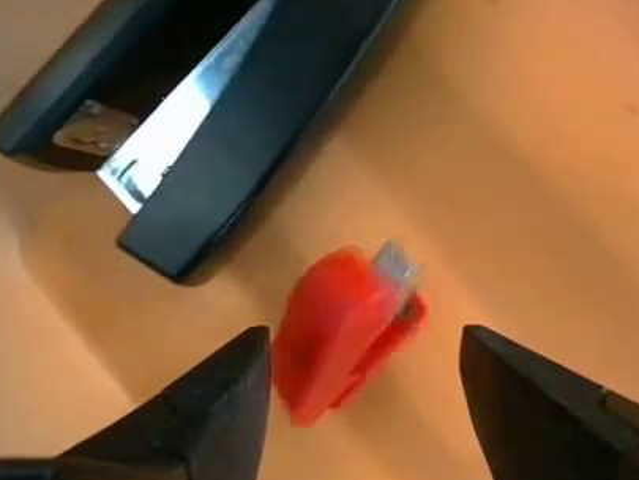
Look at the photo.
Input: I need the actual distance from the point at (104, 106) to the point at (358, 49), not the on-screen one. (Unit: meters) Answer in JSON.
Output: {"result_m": 0.056}
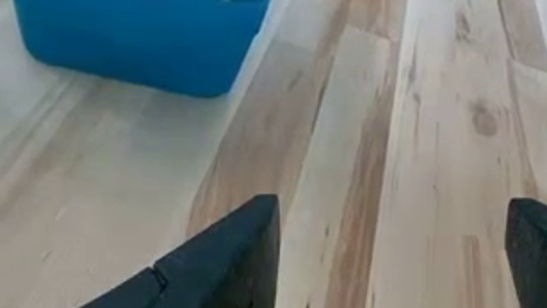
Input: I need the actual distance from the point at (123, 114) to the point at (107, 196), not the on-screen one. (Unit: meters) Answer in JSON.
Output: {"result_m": 0.054}
